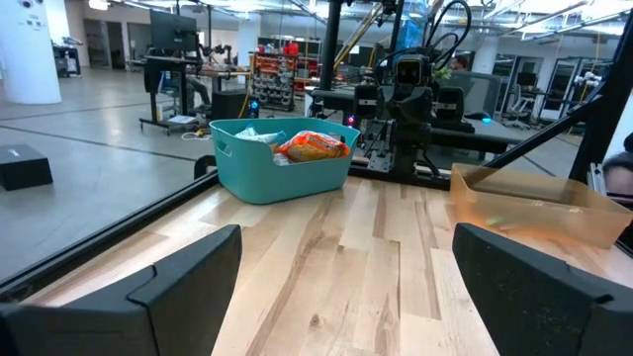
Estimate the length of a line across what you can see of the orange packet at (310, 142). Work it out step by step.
Actual size ≈ 5.3 cm
Edges: (309, 131), (313, 159)
Size in pixels = √((313 - 309)² + (159 - 131)²) = 28 px
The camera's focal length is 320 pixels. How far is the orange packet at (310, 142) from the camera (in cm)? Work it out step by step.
Distance = focal length · actual size / size in pixels = 320 · 5.3 / 28 = 60.6 cm
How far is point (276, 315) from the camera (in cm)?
32.1
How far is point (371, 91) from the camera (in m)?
0.60
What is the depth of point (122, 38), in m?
5.32
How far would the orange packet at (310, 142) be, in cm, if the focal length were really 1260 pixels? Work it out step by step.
Distance = focal length · actual size / size in pixels = 1260 · 5.3 / 28 = 238.5 cm
